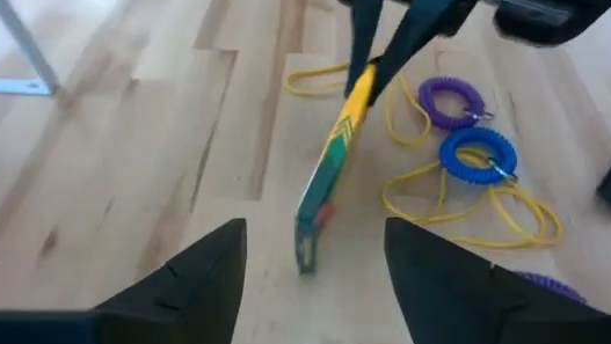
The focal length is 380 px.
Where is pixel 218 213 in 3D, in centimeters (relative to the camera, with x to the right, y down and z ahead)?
(-5.5, 2.6, 23.7)

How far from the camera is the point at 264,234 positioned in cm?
22.9

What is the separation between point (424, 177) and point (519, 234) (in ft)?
0.211

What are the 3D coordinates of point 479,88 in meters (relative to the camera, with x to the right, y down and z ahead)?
(0.139, -0.067, 0.307)

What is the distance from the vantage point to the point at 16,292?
0.668 feet

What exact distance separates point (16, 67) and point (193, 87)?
16.6cm

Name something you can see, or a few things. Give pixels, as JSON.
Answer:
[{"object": "yellow-and-green crayon box", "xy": [327, 174]}]

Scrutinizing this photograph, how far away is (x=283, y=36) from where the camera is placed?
0.345 metres

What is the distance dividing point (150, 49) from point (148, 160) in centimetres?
13.0

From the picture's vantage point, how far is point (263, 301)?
0.677ft

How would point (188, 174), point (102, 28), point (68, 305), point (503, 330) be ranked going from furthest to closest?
point (102, 28) > point (188, 174) > point (68, 305) > point (503, 330)

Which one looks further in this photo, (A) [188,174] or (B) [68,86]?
(B) [68,86]

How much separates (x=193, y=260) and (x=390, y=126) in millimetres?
229

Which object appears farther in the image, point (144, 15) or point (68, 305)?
point (144, 15)

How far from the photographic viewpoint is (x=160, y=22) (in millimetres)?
356

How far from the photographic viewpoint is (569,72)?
1.055 ft

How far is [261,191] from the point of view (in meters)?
0.247

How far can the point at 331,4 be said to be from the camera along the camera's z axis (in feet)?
1.234
